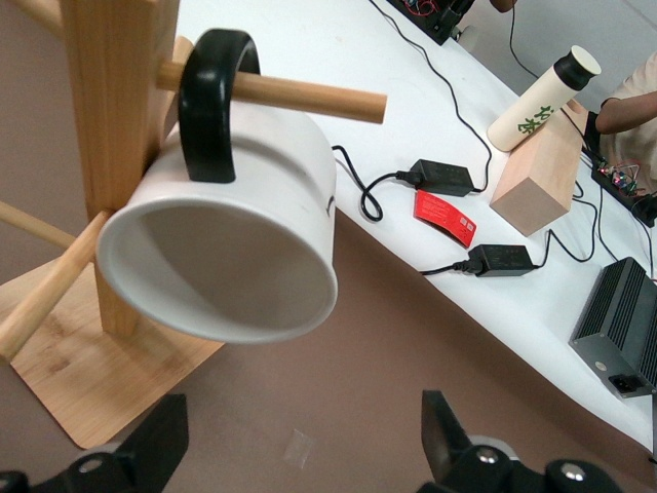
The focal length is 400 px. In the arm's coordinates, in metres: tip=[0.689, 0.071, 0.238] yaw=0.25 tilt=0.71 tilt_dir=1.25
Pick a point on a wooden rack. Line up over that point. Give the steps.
Wooden rack: pixel (108, 114)
Where the gripper would land: (209, 436)
Gap right in the picture ≈ -0.093 m
Gap up in the picture ≈ 0.086 m
Picture right, in the arm's axes = (cos(yaw), sin(yaw)) = (cos(0.25), sin(0.25)) = (0.969, 0.247)
Picture up, in the arm's axes = (-sin(yaw), cos(yaw)) = (-0.247, 0.969)
Move = gap right · picture right + gap up · picture up = -0.093 · (0.969, 0.247) + 0.086 · (-0.247, 0.969) = (-0.111, 0.060) m
New position = tip + move = (0.689, 0.071) + (-0.111, 0.060) = (0.578, 0.131) m
Distance to move = √((-0.111)² + 0.060²) = 0.126 m
Lined up before moving (within 0.02 m)? 0.126 ≥ 0.02, so no
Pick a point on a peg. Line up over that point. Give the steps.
Peg: pixel (308, 98)
Where the gripper would land: (209, 436)
Gap right in the picture ≈ -0.031 m (measured parallel to the ground, though from here the point appears right of the landing spot)
Gap up in the picture ≈ 0.085 m
Picture right, in the arm's axes = (cos(yaw), sin(yaw)) = (cos(0.25), sin(0.25)) = (0.969, 0.247)
Picture up, in the arm's axes = (-sin(yaw), cos(yaw)) = (-0.247, 0.969)
Move = gap right · picture right + gap up · picture up = -0.031 · (0.969, 0.247) + 0.085 · (-0.247, 0.969) = (-0.051, 0.075) m
New position = tip + move = (0.689, 0.071) + (-0.051, 0.075) = (0.638, 0.146) m
Distance to move = √((-0.051)² + 0.075²) = 0.091 m
Lined up before moving (within 0.02 m)? 0.091 ≥ 0.02, so no
